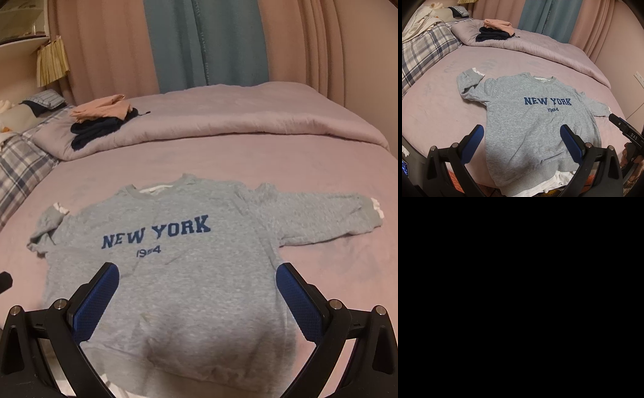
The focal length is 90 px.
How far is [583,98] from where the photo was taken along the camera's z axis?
407 mm

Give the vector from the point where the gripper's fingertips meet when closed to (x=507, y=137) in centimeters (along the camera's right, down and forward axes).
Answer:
(-3.9, 6.3, 9.5)

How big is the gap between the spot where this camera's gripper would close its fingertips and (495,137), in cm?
12.5

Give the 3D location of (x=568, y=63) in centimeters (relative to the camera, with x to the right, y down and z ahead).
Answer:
(36.3, -28.5, 64.9)

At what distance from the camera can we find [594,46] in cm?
108.3

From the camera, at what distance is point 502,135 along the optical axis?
0.740 feet

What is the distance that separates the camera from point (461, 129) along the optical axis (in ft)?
0.676

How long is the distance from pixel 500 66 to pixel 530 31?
1.062m

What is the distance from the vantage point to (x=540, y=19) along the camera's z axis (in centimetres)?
95.2

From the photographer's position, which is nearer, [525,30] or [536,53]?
[536,53]

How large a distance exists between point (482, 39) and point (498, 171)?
2.630ft

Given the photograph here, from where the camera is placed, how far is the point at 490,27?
52.7 cm

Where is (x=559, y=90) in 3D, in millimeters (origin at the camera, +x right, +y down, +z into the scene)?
(168, -41, 412)

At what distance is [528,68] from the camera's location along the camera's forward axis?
19.64 inches

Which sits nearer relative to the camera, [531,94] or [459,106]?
[459,106]

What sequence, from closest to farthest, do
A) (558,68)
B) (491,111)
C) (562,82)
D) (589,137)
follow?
(491,111)
(589,137)
(562,82)
(558,68)

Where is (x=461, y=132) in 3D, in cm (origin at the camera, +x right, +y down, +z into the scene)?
(-16.9, 9.0, 20.3)

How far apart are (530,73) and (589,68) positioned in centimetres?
62.3

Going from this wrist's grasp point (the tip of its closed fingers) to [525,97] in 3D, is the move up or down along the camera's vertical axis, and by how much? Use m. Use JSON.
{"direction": "up", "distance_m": 0.042}

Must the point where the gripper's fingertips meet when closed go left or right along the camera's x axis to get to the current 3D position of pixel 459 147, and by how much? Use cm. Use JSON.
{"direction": "left", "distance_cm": 5.6}

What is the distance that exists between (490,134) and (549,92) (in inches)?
11.14

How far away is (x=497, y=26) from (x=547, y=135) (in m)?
0.756

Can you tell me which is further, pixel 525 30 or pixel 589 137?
pixel 525 30

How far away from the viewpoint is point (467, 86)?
25.8cm

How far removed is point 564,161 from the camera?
177 mm

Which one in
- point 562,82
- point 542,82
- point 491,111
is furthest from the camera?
point 562,82

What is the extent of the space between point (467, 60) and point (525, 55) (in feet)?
1.310
